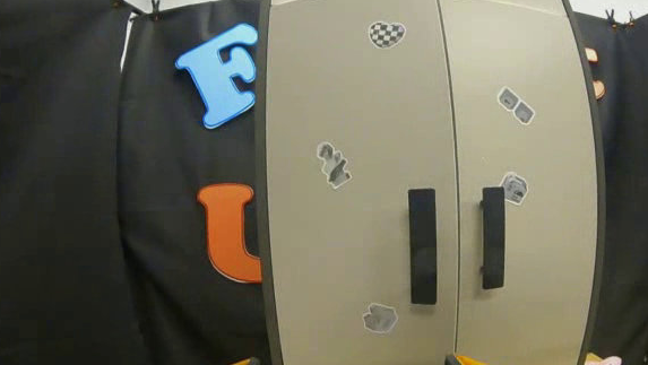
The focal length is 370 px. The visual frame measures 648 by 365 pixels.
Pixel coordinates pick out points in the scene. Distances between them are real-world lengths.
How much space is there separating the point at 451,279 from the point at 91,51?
110.2 cm

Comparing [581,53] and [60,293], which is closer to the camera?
[581,53]

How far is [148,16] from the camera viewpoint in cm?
104.4

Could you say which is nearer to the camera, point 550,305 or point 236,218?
point 550,305

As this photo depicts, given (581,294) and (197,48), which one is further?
(197,48)

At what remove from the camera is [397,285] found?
38.8 centimetres

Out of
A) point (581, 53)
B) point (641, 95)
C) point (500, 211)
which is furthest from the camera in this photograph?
point (641, 95)

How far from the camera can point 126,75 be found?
993 mm

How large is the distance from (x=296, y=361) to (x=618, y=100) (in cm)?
123.6

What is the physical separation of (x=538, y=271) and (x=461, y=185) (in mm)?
177

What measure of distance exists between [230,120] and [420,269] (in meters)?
0.834

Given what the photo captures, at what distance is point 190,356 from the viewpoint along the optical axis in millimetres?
988

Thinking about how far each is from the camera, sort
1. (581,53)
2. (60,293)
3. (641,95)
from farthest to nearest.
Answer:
(641,95) → (60,293) → (581,53)

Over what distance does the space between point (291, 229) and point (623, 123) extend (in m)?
1.120

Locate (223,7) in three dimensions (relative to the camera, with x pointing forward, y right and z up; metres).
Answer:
(1.046, -0.349, 0.665)

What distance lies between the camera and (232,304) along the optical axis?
99.7cm

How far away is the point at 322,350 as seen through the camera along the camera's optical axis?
1.386 ft

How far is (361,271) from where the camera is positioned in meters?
0.404

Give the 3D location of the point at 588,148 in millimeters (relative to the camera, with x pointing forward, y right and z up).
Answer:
(411, 371, 63)

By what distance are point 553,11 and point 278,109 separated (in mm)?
501

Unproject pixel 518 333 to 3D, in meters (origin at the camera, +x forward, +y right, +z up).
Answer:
(0.386, 0.253, -0.225)

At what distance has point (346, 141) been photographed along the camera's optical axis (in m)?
0.412

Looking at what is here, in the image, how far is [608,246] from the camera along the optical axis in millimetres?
835
